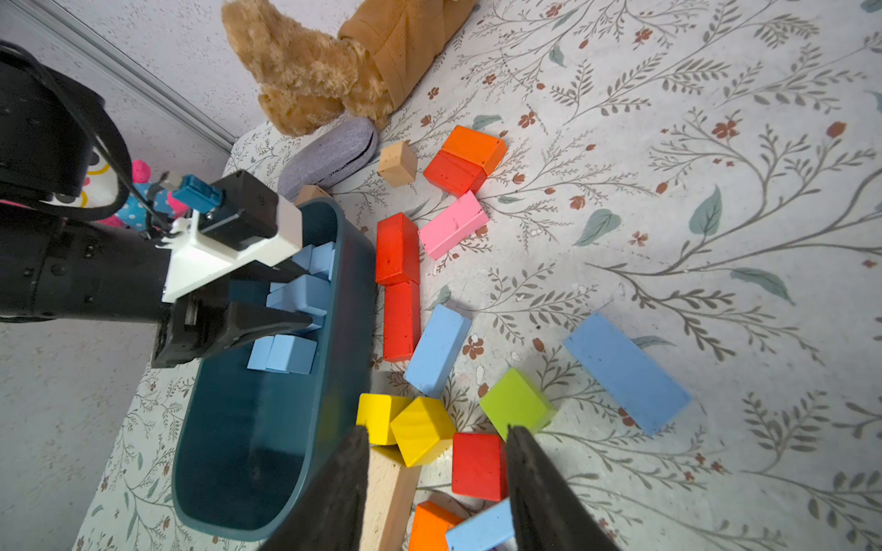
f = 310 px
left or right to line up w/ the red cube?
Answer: Right
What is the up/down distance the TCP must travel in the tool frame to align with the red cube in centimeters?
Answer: 8.4 cm down
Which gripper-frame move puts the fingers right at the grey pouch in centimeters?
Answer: 13.4 cm to the left; 3.8 cm up; 32.4 cm forward
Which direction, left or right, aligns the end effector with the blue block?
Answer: Left
